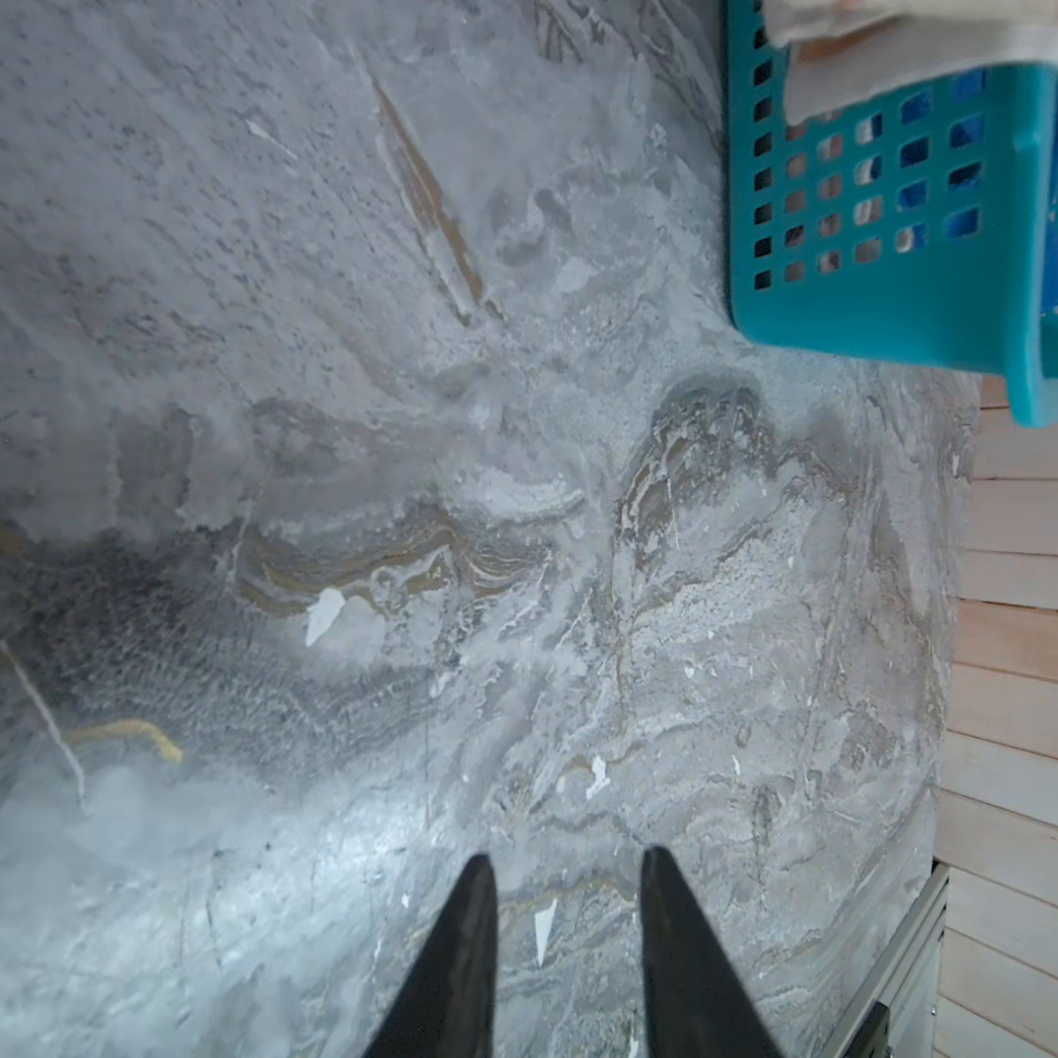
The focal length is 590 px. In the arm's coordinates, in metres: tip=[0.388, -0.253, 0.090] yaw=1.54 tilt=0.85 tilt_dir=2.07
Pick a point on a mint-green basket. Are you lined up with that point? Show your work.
Mint-green basket: pixel (888, 204)
Going straight down, the gripper lands at: (354, 751)
Gap right in the picture ≈ 0.133 m
Gap up in the picture ≈ 0.138 m
Picture right, in the arm's axes = (cos(yaw), sin(yaw)) = (cos(1.54), sin(1.54)) = (0.031, 1.000)
Picture up, in the arm's axes = (-sin(yaw), cos(yaw)) = (-1.000, 0.031)
Move = gap right · picture right + gap up · picture up = 0.133 · (0.031, 1.000) + 0.138 · (-1.000, 0.031) = (-0.134, 0.137) m
New position = tip + move = (0.388, -0.253) + (-0.134, 0.137) = (0.254, -0.116) m
Length of the move = √((-0.134)² + 0.137²) = 0.192 m
Lined up (within 0.02 m)? 0.192 ≥ 0.02, so no
